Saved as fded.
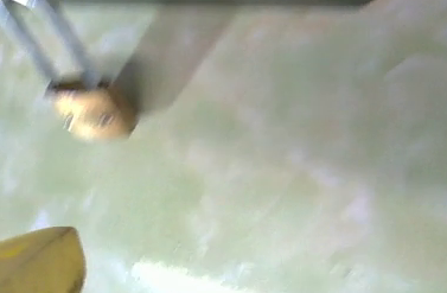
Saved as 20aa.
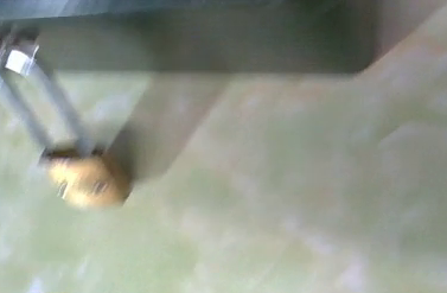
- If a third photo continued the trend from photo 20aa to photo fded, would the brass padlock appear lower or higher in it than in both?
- Higher
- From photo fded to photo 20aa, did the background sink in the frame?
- Yes
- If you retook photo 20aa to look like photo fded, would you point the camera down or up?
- Down
